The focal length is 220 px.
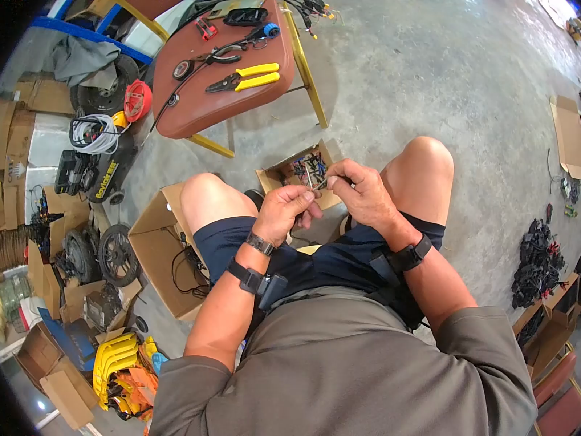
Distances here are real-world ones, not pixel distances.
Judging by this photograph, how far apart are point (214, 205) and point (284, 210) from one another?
16.2 cm

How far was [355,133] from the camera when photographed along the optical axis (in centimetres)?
76.5

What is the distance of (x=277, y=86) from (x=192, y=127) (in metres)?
0.223

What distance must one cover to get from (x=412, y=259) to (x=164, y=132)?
609 millimetres

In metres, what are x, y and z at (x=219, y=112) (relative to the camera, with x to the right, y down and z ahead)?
(-0.158, -0.228, 0.431)

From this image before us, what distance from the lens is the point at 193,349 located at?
28.6 cm

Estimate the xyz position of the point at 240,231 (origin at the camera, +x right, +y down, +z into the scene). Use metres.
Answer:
(-0.106, 0.028, 0.462)

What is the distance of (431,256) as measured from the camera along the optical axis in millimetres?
302

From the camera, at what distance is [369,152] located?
766mm

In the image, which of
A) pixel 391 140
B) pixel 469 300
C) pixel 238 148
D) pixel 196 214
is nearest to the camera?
pixel 469 300

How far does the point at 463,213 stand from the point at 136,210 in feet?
5.418

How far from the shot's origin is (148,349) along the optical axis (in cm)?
125.2

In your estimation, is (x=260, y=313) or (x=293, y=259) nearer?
(x=260, y=313)

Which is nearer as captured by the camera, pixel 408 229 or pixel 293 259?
pixel 408 229

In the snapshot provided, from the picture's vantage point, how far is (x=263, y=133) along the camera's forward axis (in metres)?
0.858

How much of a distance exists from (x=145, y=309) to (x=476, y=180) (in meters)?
2.038

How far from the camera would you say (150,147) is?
1032 millimetres

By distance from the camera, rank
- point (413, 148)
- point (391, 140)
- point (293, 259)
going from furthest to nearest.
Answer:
point (391, 140) > point (293, 259) > point (413, 148)

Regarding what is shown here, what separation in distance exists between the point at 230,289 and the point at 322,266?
195 millimetres

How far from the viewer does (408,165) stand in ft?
1.162

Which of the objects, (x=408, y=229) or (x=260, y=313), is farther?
(x=260, y=313)

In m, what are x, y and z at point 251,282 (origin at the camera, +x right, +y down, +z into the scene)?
(-0.064, 0.104, 0.346)

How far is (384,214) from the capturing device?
31.8 centimetres
